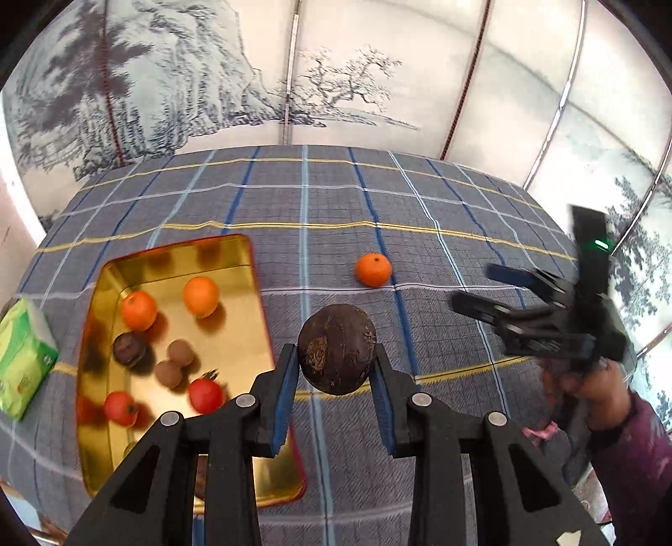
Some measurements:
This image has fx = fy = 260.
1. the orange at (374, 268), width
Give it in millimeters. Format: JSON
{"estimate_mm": 39}
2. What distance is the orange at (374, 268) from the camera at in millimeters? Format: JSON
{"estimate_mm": 270}
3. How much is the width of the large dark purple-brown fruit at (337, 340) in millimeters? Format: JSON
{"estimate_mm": 32}
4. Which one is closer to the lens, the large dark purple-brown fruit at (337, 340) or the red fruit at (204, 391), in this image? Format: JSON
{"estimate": "large dark purple-brown fruit"}
